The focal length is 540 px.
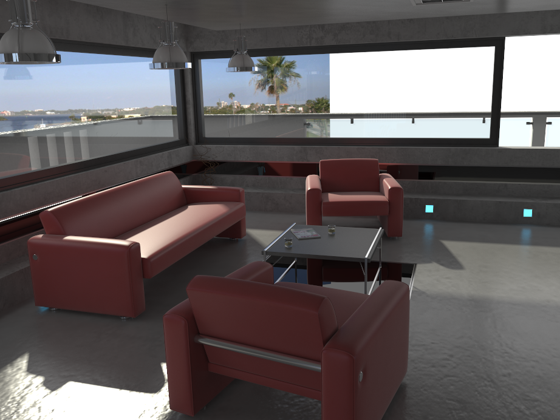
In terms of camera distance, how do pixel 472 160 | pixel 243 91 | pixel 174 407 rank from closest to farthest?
pixel 174 407 < pixel 472 160 < pixel 243 91

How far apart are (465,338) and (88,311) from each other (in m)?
3.09

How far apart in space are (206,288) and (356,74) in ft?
19.3

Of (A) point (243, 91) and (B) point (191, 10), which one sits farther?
(A) point (243, 91)

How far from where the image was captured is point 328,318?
2688 mm

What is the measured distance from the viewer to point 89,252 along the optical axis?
4.47 m

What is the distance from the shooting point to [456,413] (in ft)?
10.4

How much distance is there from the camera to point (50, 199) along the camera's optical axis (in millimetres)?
5767

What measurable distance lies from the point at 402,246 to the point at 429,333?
7.47ft

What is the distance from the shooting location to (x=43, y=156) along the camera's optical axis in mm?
5839

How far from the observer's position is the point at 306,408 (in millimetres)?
3259

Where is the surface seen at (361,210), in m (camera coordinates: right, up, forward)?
(0.98, 0.00, 6.48)

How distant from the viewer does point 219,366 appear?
125 inches

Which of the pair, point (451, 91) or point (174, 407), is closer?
point (174, 407)

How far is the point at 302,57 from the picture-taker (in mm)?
8194

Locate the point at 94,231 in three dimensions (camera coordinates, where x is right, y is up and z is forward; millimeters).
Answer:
(-1756, -204, 5097)

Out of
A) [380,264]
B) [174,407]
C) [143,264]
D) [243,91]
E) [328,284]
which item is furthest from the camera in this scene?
[243,91]

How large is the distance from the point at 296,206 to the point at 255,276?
14.9 feet

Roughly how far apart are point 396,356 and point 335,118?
5.55m

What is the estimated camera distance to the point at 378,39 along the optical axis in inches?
300

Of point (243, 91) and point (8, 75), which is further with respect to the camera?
point (243, 91)

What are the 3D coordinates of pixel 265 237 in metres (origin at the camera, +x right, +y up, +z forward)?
(-0.19, -0.35, 6.93)

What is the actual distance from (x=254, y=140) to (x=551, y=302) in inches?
206
